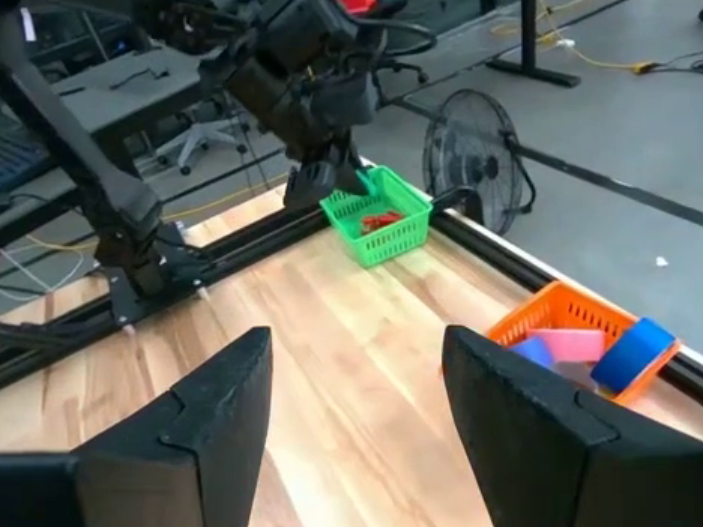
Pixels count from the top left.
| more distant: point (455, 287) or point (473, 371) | point (455, 287) |
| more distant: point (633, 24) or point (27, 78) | point (633, 24) |
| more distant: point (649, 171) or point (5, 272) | point (5, 272) |
